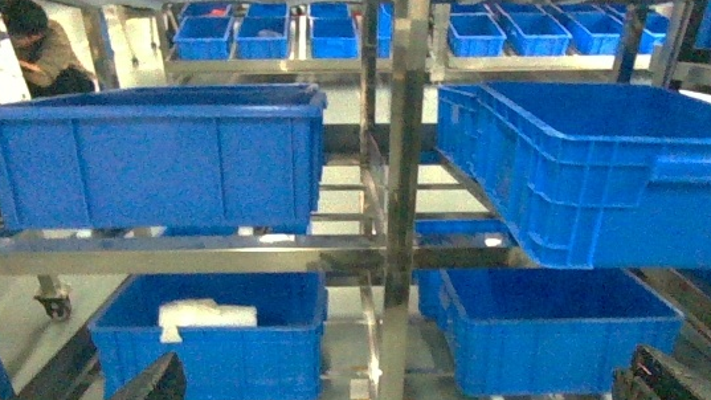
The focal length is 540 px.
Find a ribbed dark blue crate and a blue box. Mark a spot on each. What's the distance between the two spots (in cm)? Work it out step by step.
Ribbed dark blue crate: at (528, 331), depth ≈ 99.8 cm
Blue box: at (264, 363), depth ≈ 99.8 cm
Offset in the image plane ≈ 49.7 cm
Depth offset = 99.8 - 99.8 = 0.0 cm
Straight-line distance = sqrt(offset in the image plane^2 + depth offset^2) = sqrt(49.7^2 + 0.0^2) = 49.7 cm
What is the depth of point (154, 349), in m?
0.980
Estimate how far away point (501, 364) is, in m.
1.030
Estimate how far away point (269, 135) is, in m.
0.731
